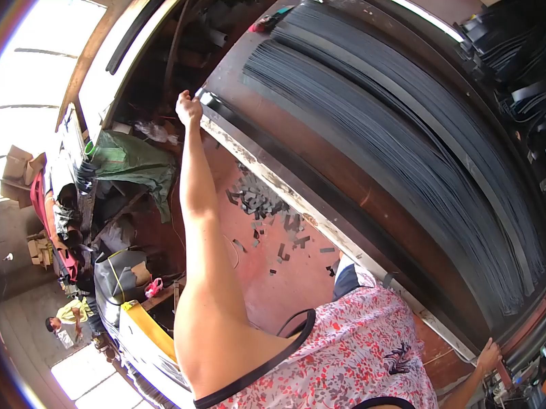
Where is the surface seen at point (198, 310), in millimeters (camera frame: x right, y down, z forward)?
(-76, 104, 180)

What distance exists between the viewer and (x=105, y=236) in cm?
177.0

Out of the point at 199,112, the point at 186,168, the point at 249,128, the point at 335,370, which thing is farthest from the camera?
the point at 249,128

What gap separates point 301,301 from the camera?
1455 mm

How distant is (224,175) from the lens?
5.238 ft

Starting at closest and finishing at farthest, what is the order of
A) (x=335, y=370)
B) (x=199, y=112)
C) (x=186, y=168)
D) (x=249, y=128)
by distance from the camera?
(x=335, y=370) < (x=186, y=168) < (x=199, y=112) < (x=249, y=128)

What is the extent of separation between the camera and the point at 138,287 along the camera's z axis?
127.5 cm

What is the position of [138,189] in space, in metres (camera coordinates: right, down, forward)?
(-1.304, -0.143, 1.729)

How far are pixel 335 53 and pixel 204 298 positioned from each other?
0.60 meters

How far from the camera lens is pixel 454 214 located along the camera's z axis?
0.39m

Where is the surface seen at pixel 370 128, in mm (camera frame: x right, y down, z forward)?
(234, -187, 446)

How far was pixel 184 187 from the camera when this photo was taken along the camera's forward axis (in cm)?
36.9

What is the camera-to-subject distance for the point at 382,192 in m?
0.47

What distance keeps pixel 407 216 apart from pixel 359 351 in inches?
14.96

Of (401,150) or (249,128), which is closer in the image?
(401,150)

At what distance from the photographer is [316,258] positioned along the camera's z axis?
140.0cm

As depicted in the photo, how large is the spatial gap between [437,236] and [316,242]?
3.277 feet

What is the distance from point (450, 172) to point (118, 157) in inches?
75.39

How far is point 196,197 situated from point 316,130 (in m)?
0.34

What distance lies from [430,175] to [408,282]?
30.4cm

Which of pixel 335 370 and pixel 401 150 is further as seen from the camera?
pixel 401 150

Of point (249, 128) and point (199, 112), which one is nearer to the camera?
point (199, 112)

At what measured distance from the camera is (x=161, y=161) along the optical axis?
4.977 feet
